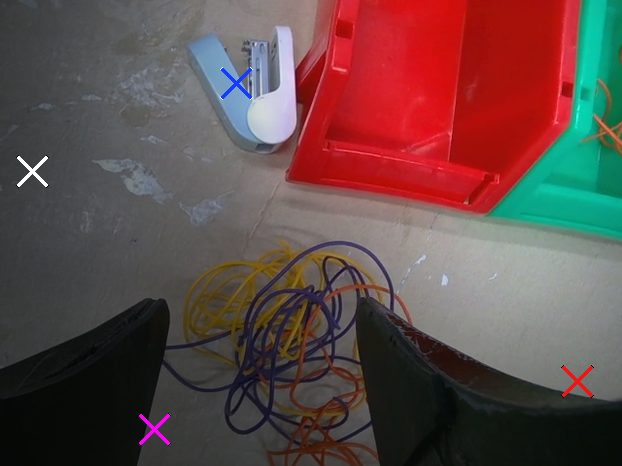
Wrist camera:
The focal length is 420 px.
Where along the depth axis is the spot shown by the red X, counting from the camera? 12 inches
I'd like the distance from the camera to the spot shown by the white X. 8 inches
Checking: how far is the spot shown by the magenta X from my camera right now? 9 inches
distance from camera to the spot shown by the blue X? 8 inches
